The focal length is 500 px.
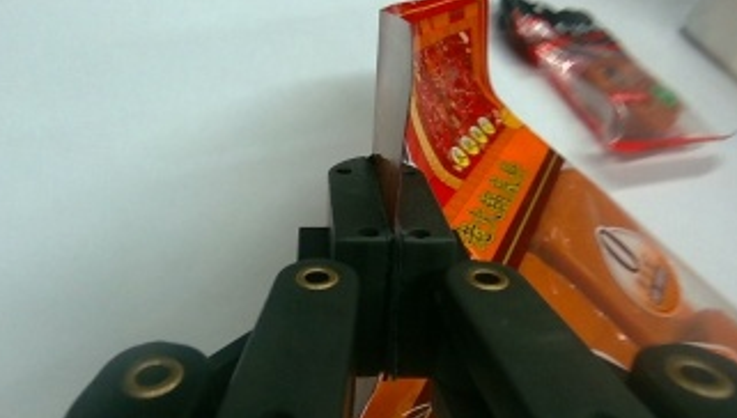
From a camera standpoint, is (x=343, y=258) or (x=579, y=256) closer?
(x=343, y=258)

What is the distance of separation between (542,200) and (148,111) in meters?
0.160

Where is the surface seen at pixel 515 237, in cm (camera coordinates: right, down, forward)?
(5.3, 1.1, 18.4)

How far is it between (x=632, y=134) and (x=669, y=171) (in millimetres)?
40

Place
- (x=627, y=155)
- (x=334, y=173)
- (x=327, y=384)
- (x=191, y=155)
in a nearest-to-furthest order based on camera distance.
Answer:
(x=327, y=384) → (x=334, y=173) → (x=191, y=155) → (x=627, y=155)

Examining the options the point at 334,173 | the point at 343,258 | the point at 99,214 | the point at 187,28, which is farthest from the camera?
the point at 187,28

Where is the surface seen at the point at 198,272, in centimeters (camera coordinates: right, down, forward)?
(-5.7, 2.1, 16.3)

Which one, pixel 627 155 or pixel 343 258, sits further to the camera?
pixel 627 155

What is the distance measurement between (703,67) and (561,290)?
12.52 inches

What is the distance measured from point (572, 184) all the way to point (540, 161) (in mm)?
17

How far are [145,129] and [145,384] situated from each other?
0.157 metres

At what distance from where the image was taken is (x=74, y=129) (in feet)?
0.589

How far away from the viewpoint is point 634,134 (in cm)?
28.3

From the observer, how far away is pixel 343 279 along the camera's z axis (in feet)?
0.253

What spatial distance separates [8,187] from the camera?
6.20 inches

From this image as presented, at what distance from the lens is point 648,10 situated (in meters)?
0.446

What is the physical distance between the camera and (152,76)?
0.209m

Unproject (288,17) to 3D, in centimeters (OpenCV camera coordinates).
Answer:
(-4.3, -10.3, 26.7)

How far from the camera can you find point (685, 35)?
0.437m

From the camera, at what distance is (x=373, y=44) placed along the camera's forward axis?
279mm

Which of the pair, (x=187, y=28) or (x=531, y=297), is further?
(x=187, y=28)

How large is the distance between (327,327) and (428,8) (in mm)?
161

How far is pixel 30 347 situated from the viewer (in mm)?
132
